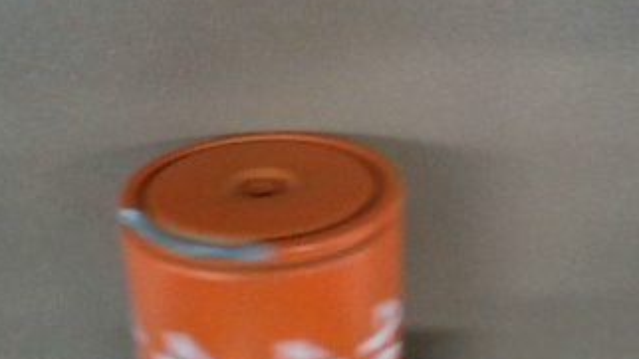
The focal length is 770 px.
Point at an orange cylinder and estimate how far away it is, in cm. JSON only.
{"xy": [262, 237], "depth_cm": 11.3}
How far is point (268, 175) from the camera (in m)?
0.13
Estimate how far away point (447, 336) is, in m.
0.16
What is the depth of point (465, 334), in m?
0.16
